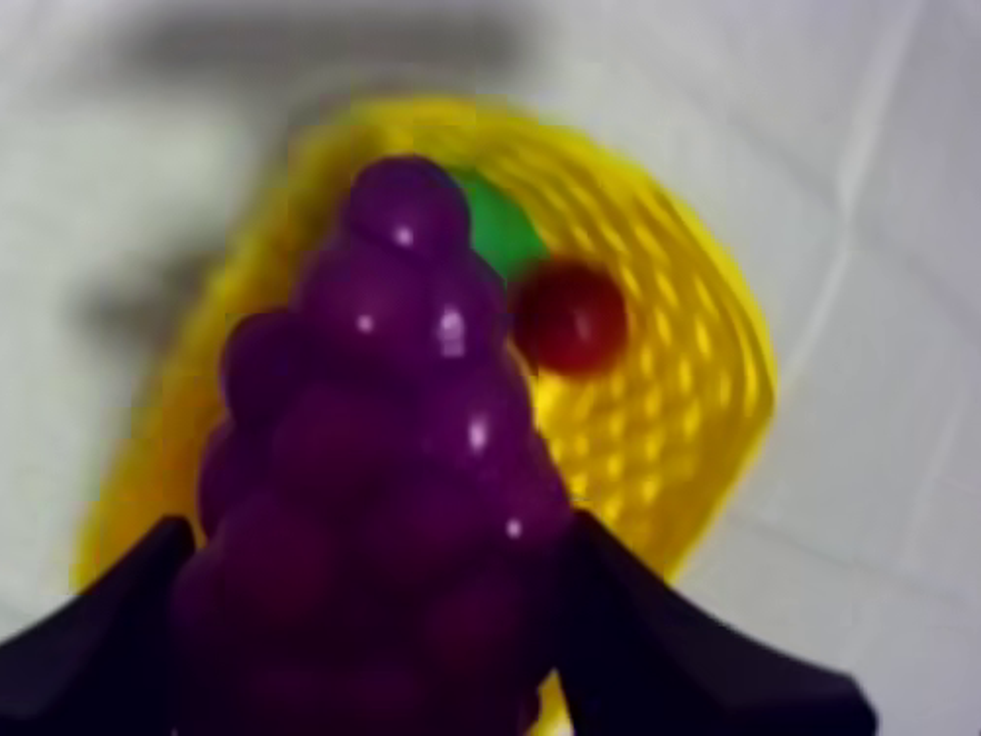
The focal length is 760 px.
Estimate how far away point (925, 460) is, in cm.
39.1
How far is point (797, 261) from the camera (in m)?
0.34
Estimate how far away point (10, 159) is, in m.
0.26
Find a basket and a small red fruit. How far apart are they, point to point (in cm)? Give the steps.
Basket: at (664, 431), depth ~ 27.8 cm
Small red fruit: at (570, 318), depth ~ 27.9 cm
Difference across the image ~ 5.7 cm
Depth difference = 27.9 - 27.8 = 0.1 cm
Total distance = sqrt(difference across the image**2 + depth difference**2) = sqrt(5.7**2 + 0.1**2) = 5.7 cm
